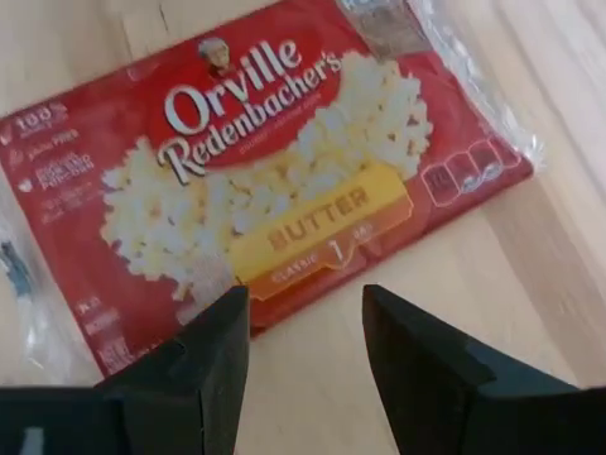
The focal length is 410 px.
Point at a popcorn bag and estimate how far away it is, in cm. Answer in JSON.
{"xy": [268, 153], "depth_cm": 13.5}
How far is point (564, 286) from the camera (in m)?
0.144
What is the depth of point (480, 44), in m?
0.171
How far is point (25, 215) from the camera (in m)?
0.127
